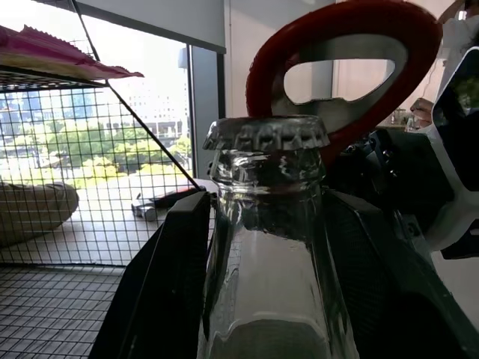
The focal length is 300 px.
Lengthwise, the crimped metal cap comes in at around 33 mm.
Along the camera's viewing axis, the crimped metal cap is 75 mm out.
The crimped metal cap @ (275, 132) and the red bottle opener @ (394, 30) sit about 40 mm from each other.
